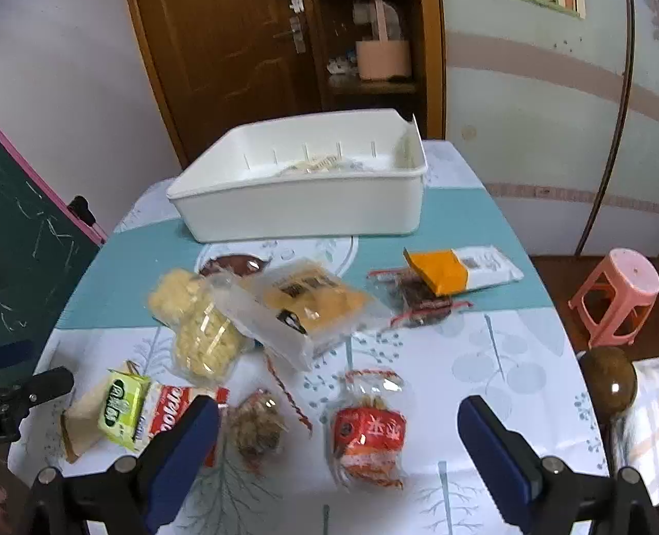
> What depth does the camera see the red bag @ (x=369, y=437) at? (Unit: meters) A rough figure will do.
0.17 meters
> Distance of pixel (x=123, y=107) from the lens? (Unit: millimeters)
1107 millimeters
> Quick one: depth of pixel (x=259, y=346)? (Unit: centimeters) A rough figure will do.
27 centimeters
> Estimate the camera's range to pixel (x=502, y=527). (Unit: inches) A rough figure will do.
5 inches
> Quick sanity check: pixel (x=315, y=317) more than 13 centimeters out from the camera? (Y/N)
Y
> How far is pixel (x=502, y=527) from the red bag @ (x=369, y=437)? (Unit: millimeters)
118 millimeters
